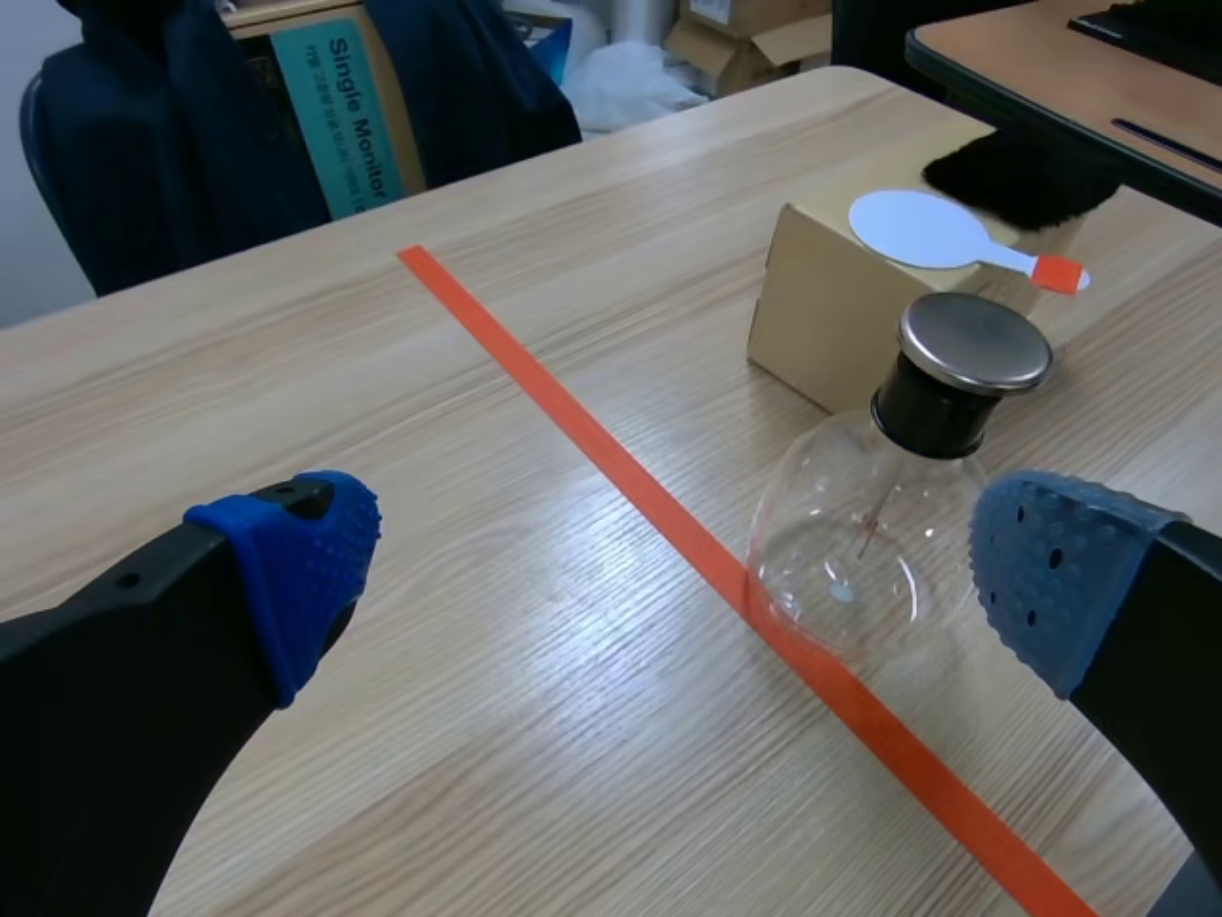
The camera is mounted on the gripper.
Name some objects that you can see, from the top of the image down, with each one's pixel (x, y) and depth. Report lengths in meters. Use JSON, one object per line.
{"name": "cardboard box", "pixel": [726, 65], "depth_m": 2.241}
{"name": "cardboard box", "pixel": [331, 81], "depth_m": 0.557}
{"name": "white plastic bag", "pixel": [619, 85], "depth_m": 2.148}
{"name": "dark blue jacket", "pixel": [161, 149], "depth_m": 0.527}
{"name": "black fuzzy object", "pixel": [1016, 178], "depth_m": 0.395}
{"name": "white paddle", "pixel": [904, 226], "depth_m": 0.369}
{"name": "orange tape strip", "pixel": [1051, 272], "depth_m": 0.352}
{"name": "cardboard box", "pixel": [829, 308], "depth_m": 0.396}
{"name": "round glass bottle", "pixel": [860, 537], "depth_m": 0.295}
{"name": "orange tape strip", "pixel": [997, 847], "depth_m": 0.284}

